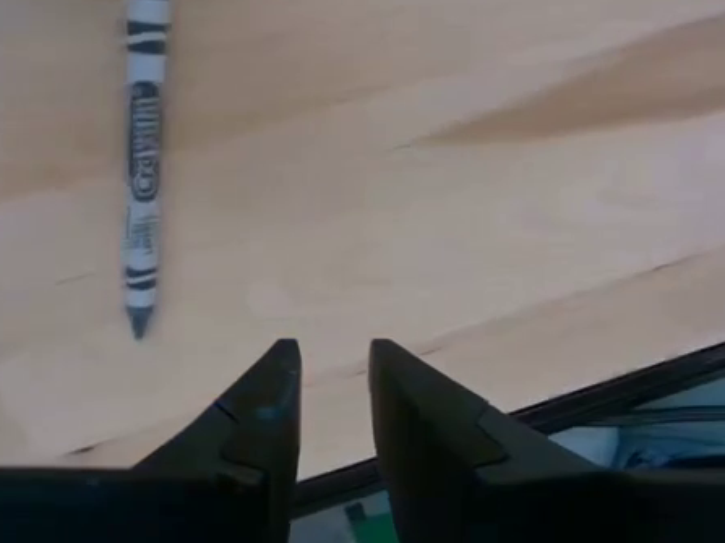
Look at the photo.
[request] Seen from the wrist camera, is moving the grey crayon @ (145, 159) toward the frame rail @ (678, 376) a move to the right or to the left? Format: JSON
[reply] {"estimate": "right"}
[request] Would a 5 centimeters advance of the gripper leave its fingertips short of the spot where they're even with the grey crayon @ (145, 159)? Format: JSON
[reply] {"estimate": false}
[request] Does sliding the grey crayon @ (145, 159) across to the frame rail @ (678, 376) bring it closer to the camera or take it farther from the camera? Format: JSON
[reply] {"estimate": "farther"}
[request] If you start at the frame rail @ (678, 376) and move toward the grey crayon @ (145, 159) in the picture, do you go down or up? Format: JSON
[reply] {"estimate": "up"}
